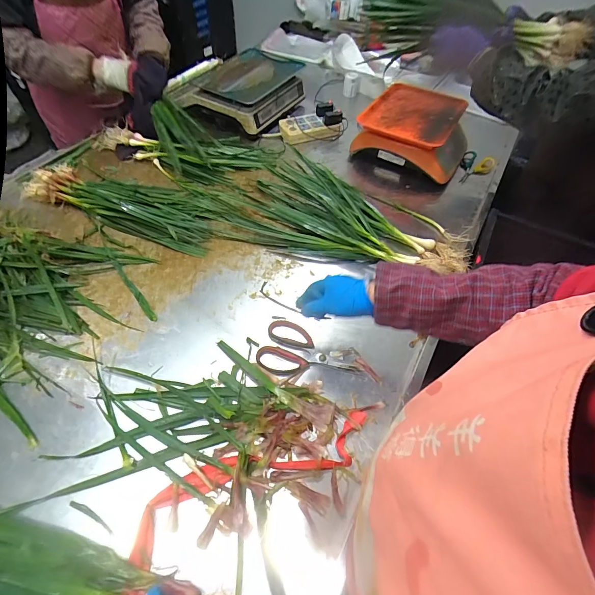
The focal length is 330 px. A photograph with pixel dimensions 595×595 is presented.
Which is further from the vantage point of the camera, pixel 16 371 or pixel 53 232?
pixel 53 232

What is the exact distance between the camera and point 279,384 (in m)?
0.561

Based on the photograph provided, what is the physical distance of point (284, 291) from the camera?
0.694 m

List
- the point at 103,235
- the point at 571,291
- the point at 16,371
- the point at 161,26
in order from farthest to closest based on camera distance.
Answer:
the point at 161,26
the point at 103,235
the point at 16,371
the point at 571,291

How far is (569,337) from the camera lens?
0.680 feet

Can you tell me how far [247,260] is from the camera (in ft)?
2.430

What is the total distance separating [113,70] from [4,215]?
471mm

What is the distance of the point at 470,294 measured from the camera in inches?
15.83

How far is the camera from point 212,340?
62.5 centimetres

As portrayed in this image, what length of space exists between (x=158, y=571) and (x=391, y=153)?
100.6 centimetres

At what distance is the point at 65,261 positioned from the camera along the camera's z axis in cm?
70.3

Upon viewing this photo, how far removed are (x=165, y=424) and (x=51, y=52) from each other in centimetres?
97.9

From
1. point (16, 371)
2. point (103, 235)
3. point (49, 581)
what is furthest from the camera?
point (103, 235)

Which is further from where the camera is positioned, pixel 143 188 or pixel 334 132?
pixel 334 132

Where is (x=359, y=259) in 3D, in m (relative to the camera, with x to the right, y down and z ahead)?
(0.140, -0.087, 0.743)

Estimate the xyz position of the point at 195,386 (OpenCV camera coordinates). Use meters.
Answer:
(-0.173, 0.151, 0.556)

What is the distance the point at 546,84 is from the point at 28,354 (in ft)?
3.583

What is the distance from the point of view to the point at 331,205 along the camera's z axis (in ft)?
2.683

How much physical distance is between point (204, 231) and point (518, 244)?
75.2 centimetres

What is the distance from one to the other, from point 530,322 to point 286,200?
69.0 cm

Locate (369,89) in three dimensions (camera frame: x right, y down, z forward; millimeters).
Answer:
(267, -770, 1216)

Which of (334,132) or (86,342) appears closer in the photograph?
(86,342)

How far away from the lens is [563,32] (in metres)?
0.734
